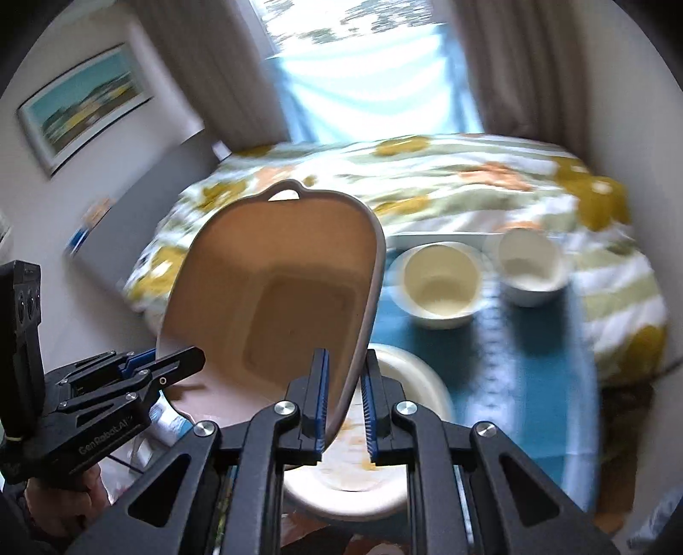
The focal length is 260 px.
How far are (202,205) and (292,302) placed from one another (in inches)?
45.80

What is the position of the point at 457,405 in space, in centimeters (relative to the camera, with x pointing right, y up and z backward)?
(13.1, -12.9, -25.6)

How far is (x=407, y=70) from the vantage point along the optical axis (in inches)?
38.12

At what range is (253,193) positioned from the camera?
3.596ft

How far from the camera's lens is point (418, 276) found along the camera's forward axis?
33.5 cm

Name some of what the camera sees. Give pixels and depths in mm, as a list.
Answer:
- white plate (348, 474): 225 mm
- teal cloth (538, 363): 245 mm

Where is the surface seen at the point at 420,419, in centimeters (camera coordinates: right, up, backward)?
(2.4, -3.9, -7.1)

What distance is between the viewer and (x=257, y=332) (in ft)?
0.649

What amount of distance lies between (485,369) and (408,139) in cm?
108.6

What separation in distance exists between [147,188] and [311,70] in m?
1.090

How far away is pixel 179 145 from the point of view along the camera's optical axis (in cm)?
114.1

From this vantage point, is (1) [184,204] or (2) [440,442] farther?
(1) [184,204]

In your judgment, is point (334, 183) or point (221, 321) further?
point (334, 183)

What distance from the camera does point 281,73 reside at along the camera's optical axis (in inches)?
42.78

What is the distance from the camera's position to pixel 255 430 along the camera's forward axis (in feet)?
0.213

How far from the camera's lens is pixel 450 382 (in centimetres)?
27.5

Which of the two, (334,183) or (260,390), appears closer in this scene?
(260,390)

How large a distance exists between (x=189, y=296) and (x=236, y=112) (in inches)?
61.59
